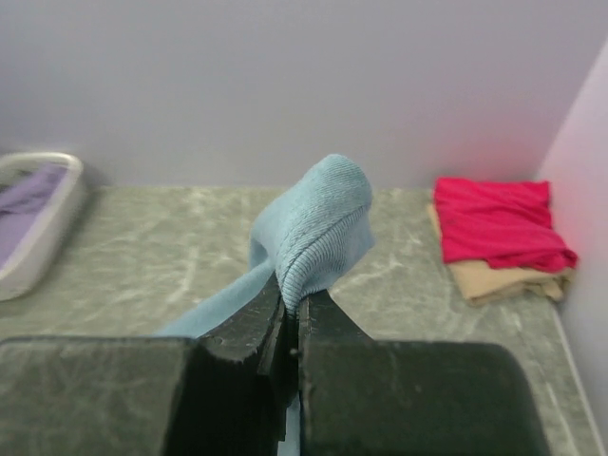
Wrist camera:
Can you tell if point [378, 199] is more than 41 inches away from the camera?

no

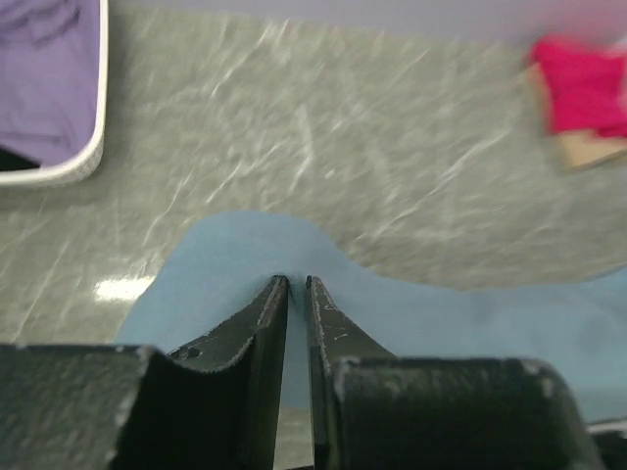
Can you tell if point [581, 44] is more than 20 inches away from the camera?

yes

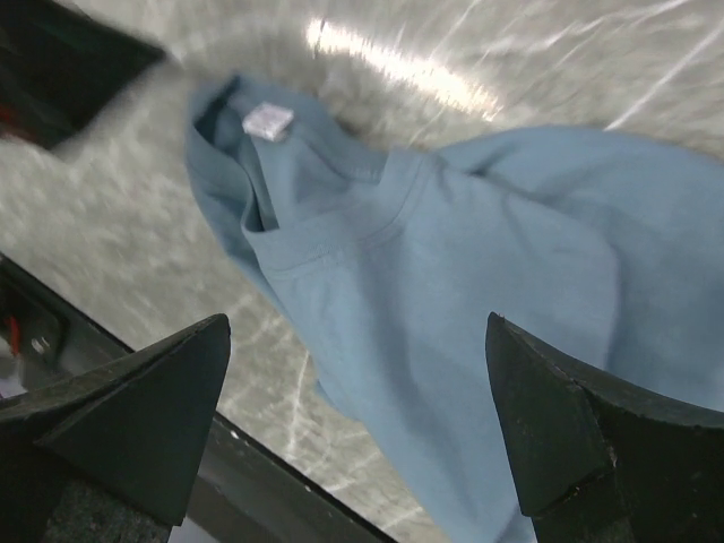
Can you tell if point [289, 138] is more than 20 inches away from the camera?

no

